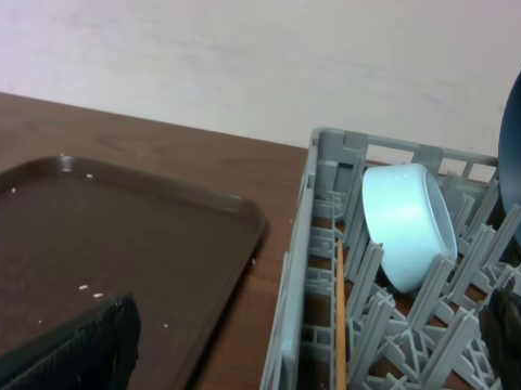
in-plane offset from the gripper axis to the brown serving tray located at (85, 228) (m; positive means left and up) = 0.22, -0.11
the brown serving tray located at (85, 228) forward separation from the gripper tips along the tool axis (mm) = 233
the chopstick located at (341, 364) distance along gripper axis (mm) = 106
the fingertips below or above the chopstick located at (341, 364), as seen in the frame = above
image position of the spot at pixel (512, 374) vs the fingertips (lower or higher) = lower
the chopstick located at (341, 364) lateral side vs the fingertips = right
